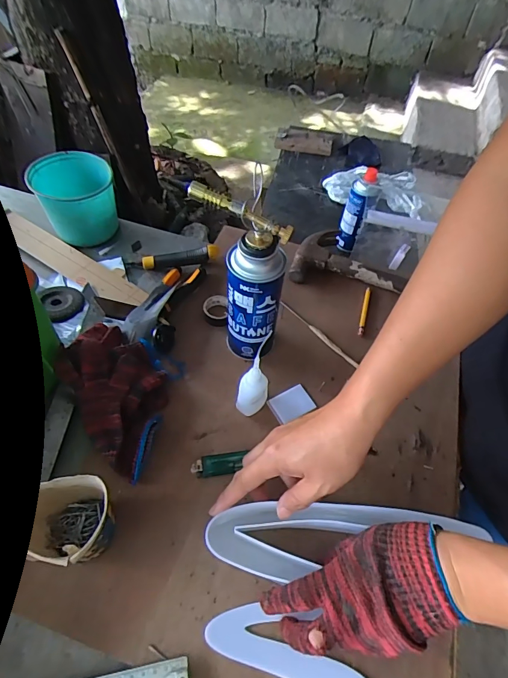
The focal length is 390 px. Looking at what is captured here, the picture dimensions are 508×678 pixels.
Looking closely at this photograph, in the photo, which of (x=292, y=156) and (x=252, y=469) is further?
(x=292, y=156)

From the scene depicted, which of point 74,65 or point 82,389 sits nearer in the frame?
point 82,389

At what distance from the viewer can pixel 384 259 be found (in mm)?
743

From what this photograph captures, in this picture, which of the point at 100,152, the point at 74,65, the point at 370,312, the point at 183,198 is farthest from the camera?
the point at 183,198

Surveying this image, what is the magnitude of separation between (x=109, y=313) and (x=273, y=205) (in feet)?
1.986

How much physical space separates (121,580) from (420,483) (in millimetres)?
341

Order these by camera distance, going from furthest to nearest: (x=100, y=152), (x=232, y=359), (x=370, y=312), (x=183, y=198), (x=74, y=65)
(x=183, y=198) → (x=100, y=152) → (x=74, y=65) → (x=370, y=312) → (x=232, y=359)

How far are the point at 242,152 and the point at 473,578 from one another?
263.1 centimetres

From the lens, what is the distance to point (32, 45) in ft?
3.746

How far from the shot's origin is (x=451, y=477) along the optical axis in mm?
463

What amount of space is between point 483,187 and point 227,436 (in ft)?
1.186

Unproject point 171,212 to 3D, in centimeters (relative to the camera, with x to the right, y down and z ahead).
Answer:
(-35.2, -53.6, 166.3)

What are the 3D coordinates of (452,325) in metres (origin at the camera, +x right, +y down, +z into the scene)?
(0.167, -0.011, 0.329)

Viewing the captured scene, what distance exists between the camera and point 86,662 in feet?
1.195

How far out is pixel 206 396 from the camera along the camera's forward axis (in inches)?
20.07

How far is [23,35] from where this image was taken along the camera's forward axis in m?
1.148

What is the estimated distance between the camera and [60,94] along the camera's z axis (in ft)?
3.990

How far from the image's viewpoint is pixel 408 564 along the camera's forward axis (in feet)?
1.071

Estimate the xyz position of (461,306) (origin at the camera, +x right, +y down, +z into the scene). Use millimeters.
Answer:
(172, -27, 324)

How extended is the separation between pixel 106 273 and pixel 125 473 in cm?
33.7

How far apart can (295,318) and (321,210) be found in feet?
1.918

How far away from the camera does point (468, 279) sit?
317 mm
